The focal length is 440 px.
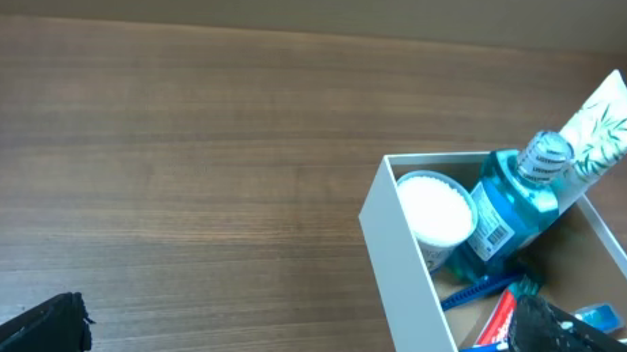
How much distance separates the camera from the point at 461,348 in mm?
411

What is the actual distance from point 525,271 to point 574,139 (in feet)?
0.506

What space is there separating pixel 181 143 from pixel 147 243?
13.5 centimetres

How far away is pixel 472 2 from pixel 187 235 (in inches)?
21.41

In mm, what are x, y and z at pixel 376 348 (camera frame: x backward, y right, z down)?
(-400, 55, 153)

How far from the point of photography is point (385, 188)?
40.7cm

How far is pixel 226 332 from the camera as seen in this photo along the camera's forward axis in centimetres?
38.9

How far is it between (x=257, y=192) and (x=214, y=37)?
288 millimetres

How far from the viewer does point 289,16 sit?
0.662 m

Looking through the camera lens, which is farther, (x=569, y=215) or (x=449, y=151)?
(x=449, y=151)

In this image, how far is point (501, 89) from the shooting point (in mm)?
667

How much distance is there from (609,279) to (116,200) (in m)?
0.471

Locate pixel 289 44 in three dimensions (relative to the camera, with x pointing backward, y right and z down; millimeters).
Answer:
(-661, -38, -200)

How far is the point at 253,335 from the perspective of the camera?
39.1cm

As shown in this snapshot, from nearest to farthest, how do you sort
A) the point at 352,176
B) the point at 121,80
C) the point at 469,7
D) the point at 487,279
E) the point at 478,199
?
the point at 478,199
the point at 487,279
the point at 352,176
the point at 121,80
the point at 469,7

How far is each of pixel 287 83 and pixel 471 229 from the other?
32.2 cm

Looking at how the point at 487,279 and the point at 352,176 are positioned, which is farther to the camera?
the point at 352,176

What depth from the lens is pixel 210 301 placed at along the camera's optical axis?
1.325 feet

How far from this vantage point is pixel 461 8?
67.7 centimetres

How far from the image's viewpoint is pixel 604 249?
394 millimetres

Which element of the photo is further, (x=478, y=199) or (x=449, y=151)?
(x=449, y=151)

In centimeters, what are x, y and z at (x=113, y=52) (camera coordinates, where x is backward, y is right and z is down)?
(-59.5, -27.7, -17.1)

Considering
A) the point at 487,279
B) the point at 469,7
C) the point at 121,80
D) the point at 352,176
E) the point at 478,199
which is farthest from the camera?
the point at 469,7
